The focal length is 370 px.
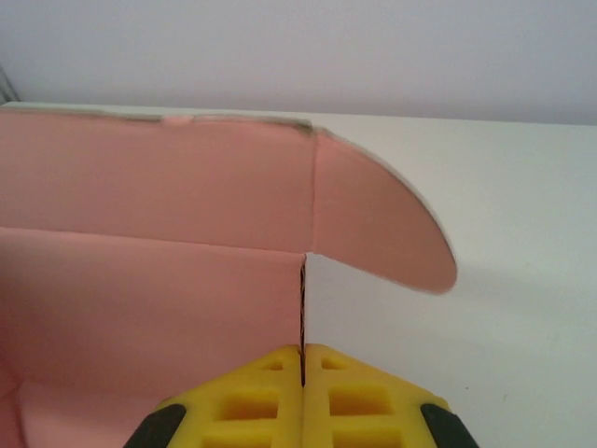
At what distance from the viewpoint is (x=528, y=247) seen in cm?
25.8

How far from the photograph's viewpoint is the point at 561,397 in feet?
0.596

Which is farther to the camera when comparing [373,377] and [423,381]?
[423,381]

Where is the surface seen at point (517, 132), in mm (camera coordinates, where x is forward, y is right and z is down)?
(379, 228, -96)

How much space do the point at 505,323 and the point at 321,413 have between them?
19.6cm

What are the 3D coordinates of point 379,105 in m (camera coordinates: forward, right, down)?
(0.469, 0.102, -0.153)

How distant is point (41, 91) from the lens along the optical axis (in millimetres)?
599

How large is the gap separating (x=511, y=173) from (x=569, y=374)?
192mm

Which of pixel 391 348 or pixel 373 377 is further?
pixel 391 348

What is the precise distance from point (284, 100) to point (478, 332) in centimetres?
38.8

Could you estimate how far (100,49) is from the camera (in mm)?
526

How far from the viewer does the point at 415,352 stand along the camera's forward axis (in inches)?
8.15

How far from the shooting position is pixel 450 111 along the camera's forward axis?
45.1 centimetres

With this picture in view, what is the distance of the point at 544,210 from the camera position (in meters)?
0.285

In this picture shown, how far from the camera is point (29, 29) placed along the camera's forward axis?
535 mm

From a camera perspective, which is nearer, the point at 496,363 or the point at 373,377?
the point at 373,377

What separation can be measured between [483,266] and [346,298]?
0.098 metres
